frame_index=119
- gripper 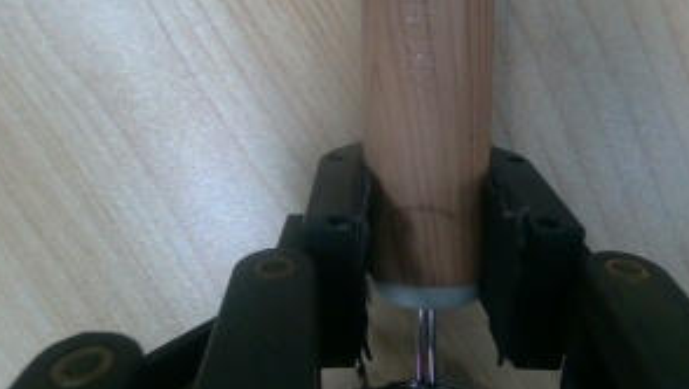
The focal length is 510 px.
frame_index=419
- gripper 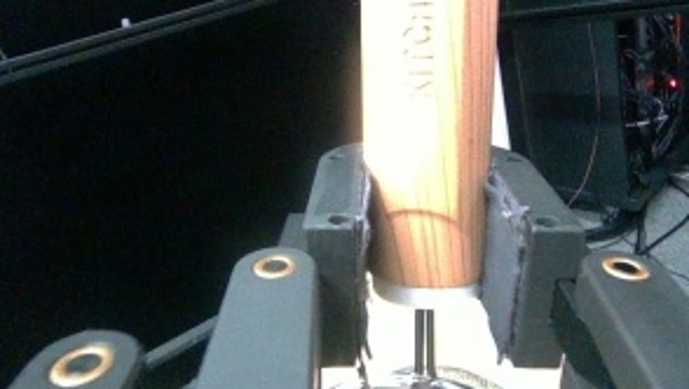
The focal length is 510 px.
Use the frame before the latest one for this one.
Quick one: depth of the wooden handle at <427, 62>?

~8.1 centimeters

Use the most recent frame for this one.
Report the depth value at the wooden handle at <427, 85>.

~8.6 centimeters

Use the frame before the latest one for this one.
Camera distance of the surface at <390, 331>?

~10.0 centimeters

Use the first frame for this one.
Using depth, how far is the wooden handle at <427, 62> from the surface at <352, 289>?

~3.8 centimeters

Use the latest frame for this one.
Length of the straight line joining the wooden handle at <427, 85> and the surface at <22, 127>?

~111.6 centimeters

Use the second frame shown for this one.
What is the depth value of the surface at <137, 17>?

~108.1 centimeters

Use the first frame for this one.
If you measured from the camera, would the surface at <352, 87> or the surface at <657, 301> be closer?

The surface at <657, 301>

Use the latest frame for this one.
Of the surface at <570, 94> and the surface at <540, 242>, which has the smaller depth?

The surface at <540, 242>

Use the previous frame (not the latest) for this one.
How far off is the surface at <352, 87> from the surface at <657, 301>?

~7.1 centimeters

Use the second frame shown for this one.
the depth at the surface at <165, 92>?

~113.8 centimeters

